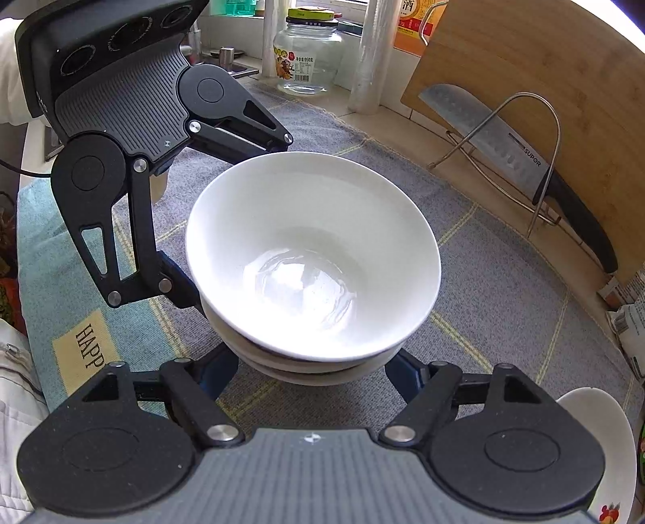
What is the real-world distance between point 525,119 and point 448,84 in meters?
0.100

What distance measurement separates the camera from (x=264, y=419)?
16.3 centimetres

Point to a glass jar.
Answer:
(308, 57)

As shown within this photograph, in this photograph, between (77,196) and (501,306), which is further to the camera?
(501,306)

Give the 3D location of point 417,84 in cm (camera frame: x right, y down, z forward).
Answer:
(12.8, -23.8, 30.0)

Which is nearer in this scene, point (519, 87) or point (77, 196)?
point (77, 196)

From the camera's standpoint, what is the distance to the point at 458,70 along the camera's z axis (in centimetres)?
25.7

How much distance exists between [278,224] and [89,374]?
16.9 centimetres

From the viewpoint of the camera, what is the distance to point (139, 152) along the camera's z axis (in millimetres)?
127

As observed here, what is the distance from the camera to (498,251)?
0.864ft

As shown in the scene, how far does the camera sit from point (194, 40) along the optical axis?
1.629 feet

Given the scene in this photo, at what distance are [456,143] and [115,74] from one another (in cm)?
34.1

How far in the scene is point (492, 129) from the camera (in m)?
0.256

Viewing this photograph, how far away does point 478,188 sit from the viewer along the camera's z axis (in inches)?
12.61

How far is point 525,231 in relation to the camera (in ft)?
0.942

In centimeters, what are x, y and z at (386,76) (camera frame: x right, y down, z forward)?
(11.8, -32.3, 39.5)

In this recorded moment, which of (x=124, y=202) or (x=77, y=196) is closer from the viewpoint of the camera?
(x=77, y=196)

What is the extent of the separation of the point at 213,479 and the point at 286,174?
13.3 cm
